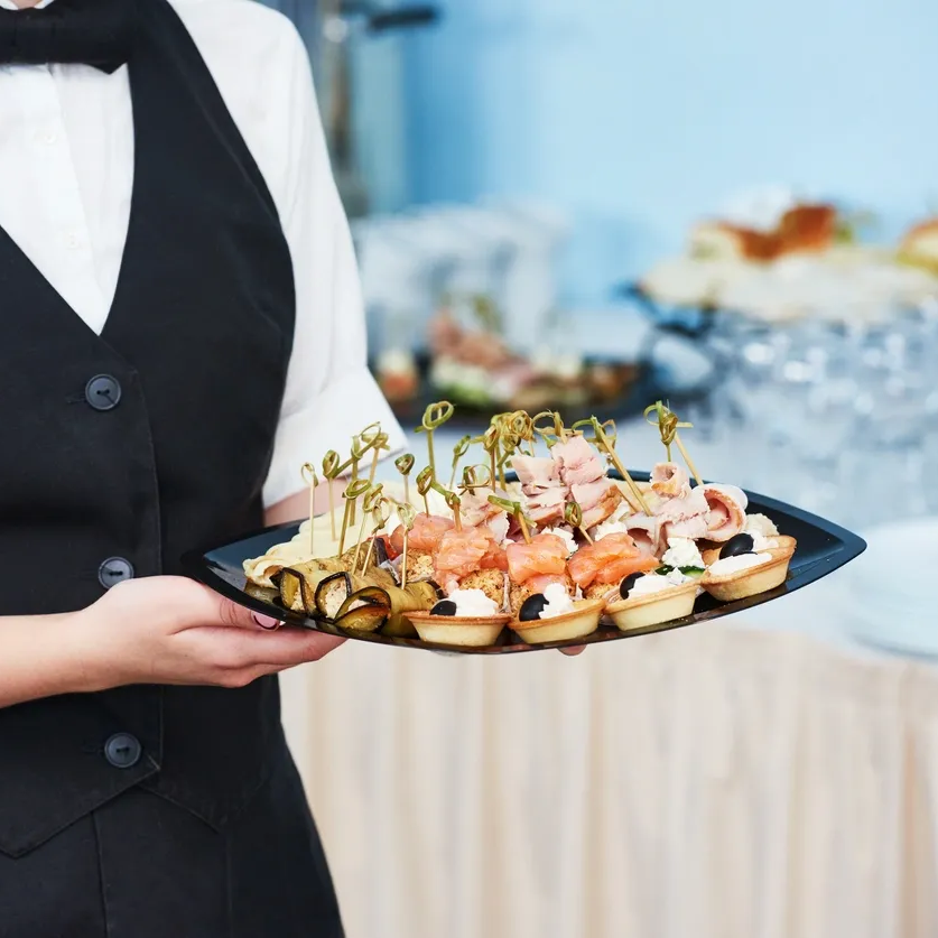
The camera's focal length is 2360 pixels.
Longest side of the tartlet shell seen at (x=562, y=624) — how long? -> 0.05 meters.
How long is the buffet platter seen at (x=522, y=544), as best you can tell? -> 0.38 meters.
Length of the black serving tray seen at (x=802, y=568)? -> 0.39 meters.
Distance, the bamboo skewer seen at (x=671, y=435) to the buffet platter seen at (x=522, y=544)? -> 0.11 meters.
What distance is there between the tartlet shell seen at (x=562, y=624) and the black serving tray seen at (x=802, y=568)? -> 0.15 meters.
